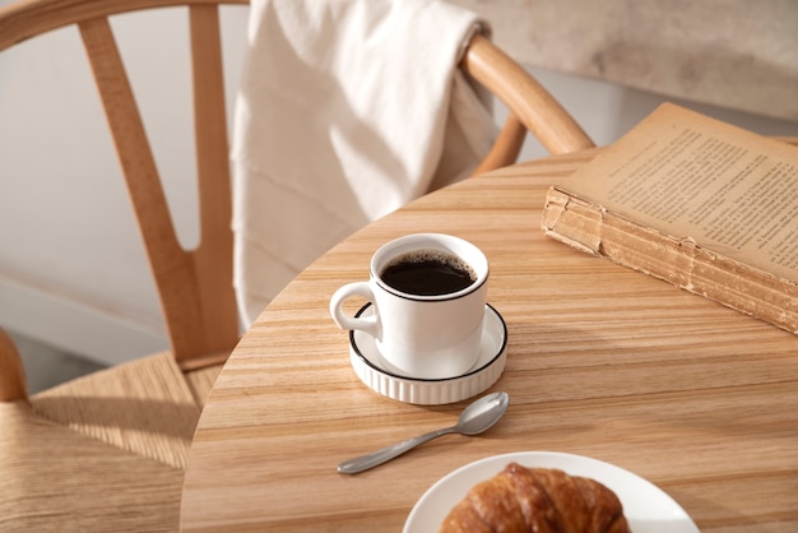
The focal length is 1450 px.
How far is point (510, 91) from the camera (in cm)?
134.5
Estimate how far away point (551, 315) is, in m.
1.106
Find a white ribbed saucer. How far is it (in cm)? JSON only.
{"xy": [431, 386], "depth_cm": 100.7}
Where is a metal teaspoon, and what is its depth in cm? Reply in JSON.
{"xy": [463, 426], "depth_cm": 99.3}
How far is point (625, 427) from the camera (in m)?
1.001
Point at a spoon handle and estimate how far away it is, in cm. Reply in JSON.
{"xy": [388, 453], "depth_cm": 97.1}
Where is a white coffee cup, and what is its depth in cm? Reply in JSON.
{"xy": [423, 307], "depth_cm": 98.8}
